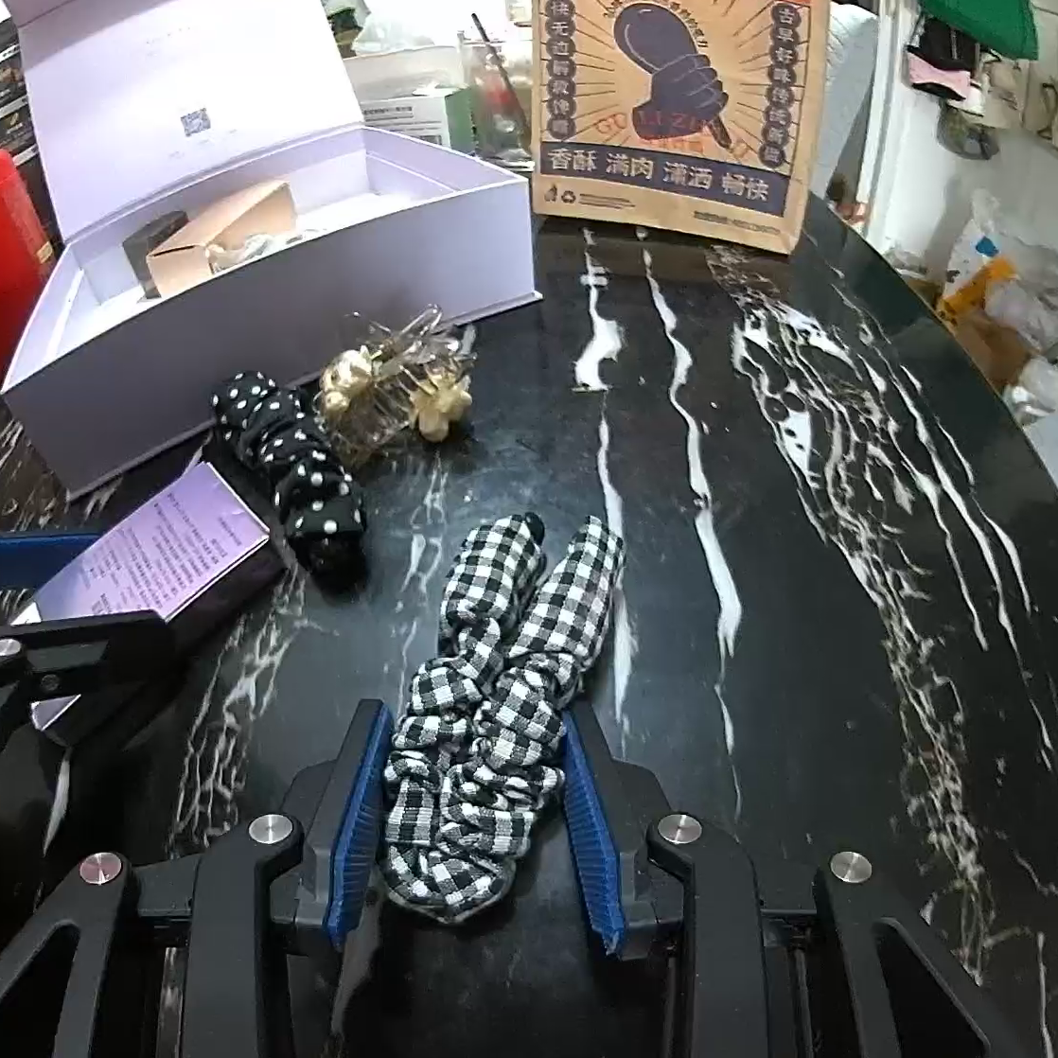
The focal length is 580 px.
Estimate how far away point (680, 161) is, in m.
0.242
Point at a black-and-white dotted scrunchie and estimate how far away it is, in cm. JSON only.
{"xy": [269, 427], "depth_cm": 17.1}
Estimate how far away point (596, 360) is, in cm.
21.1
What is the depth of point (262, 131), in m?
0.296
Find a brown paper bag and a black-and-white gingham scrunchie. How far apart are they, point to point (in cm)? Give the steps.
Brown paper bag: at (674, 145), depth ≈ 23.7 cm
Black-and-white gingham scrunchie: at (474, 773), depth ≈ 9.9 cm
Difference in the image plane ≈ 27.8 cm
Depth difference = 23.7 − 9.9 = 13.8 cm
Total distance = √(difference in the image plane² + depth difference²) = √(27.8² + 13.8²) = 31.0 cm
